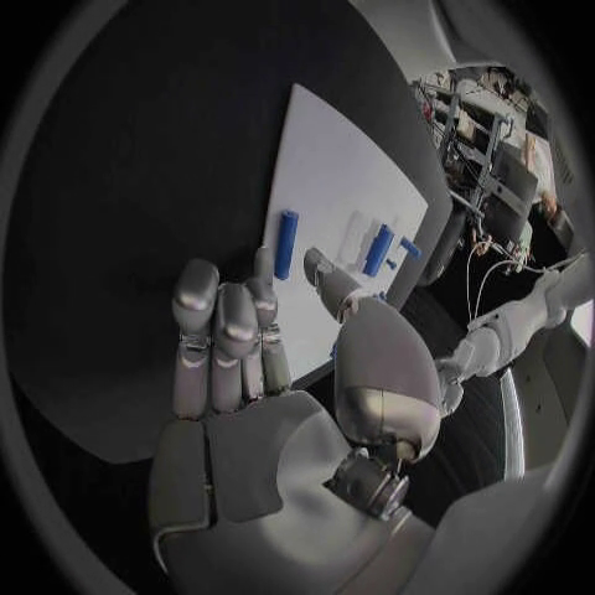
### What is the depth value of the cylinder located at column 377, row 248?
202 mm.

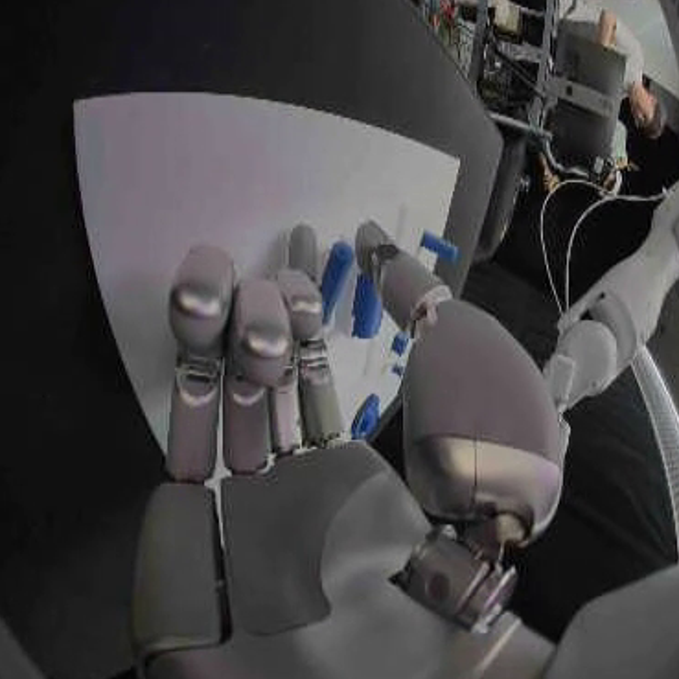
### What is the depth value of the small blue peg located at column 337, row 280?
156 mm.

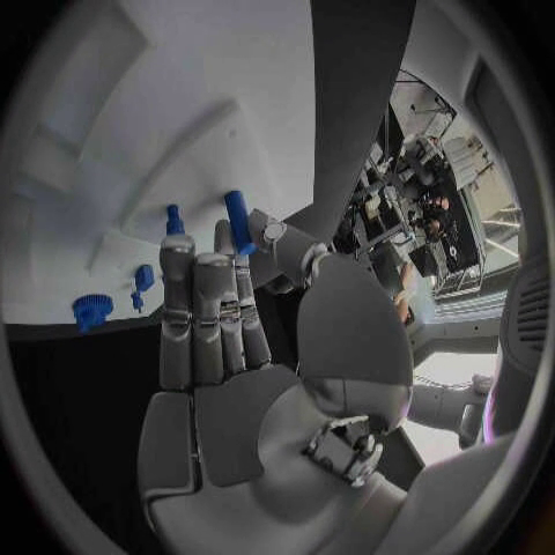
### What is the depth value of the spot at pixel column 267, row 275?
525 mm.

